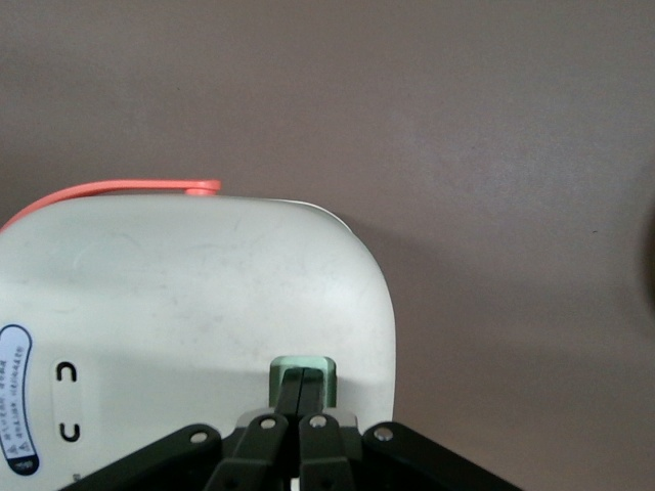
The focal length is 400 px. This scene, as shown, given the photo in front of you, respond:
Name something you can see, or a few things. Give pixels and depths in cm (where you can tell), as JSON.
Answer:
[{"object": "orange-red band", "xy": [114, 185]}, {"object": "cream lid", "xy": [195, 297], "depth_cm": 14.6}, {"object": "pale green square button", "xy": [302, 362], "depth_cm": 14.9}]

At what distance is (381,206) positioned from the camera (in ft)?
1.047

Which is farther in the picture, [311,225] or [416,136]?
[416,136]

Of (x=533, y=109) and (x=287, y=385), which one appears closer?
(x=287, y=385)

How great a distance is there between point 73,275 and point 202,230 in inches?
2.01

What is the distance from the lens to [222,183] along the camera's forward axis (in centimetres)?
31.7

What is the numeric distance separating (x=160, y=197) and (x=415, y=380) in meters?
0.266

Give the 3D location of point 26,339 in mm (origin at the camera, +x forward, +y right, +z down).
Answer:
(151, -119, 36)

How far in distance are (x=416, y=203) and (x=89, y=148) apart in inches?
10.46

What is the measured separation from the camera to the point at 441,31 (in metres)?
0.301

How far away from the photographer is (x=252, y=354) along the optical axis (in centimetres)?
14.8

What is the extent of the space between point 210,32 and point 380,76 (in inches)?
5.33

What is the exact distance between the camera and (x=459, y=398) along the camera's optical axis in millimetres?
341

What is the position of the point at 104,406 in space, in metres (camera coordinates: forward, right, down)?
(0.156, -0.091, 0.064)

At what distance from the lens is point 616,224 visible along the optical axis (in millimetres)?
321

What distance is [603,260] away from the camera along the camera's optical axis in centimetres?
32.5

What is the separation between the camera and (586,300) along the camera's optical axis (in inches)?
12.97

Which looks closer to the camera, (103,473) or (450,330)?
(103,473)
